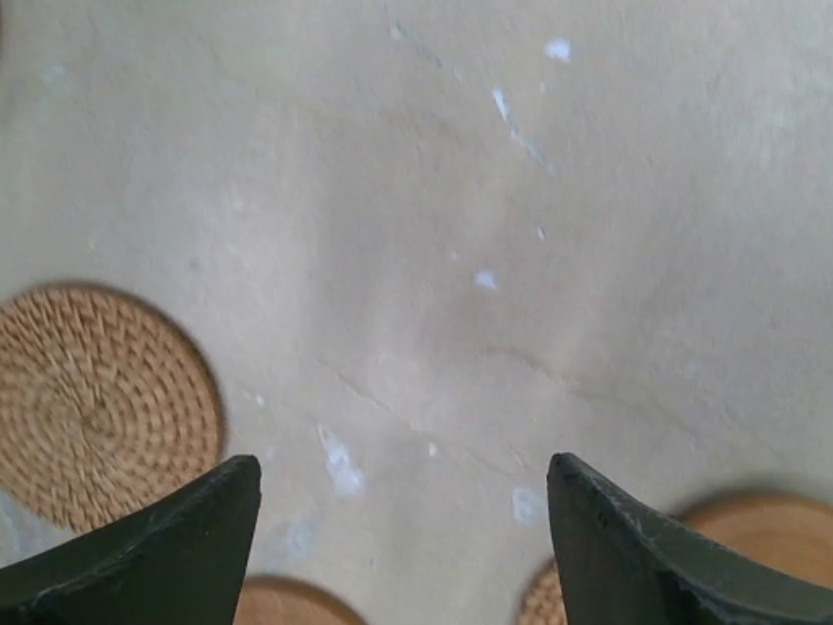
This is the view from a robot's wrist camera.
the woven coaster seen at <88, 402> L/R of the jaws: left
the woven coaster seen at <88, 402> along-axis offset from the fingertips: 2.4 inches
